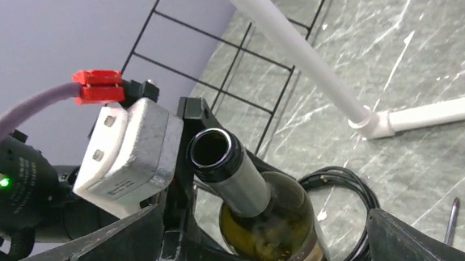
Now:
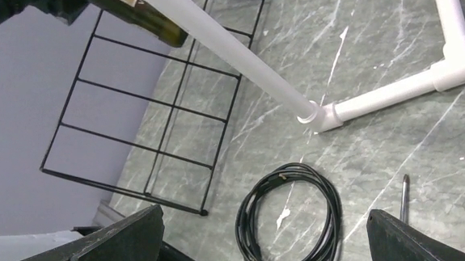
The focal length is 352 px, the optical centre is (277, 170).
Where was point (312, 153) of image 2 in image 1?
[358, 159]
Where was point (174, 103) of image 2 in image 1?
[221, 87]
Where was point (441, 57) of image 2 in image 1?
out of view
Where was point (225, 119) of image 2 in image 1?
[271, 111]
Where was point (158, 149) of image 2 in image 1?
hidden
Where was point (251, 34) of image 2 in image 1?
[309, 26]
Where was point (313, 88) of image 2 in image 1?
[367, 91]
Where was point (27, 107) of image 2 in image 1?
hidden
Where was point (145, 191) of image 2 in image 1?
hidden
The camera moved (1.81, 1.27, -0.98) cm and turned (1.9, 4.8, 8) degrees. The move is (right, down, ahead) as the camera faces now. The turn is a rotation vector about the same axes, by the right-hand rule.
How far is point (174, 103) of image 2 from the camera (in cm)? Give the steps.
Match in image 1: (221, 87)
Lens distortion: small
Without the rotation = (221, 87) rotated by (-1.9, -4.8, -8) degrees = (180, 109)
Shift in x = 180 − 174 = 6 px, too small to triangulate
Estimated depth ≈ 77.3 cm
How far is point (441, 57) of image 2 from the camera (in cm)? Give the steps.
Match in image 1: out of view, so can't triangulate
Estimated depth ≈ 43.4 cm
